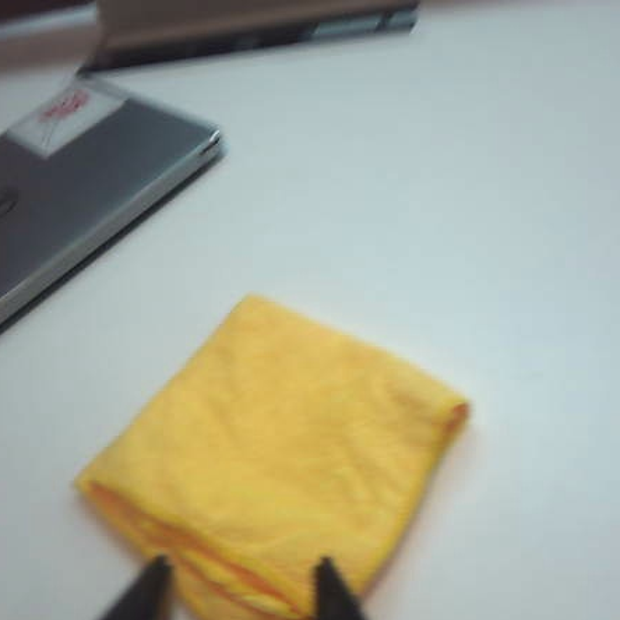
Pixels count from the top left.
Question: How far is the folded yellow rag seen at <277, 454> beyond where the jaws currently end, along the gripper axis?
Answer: 16.8 cm

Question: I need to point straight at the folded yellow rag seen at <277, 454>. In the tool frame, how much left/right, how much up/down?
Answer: left by 0.8 cm, down by 12.8 cm

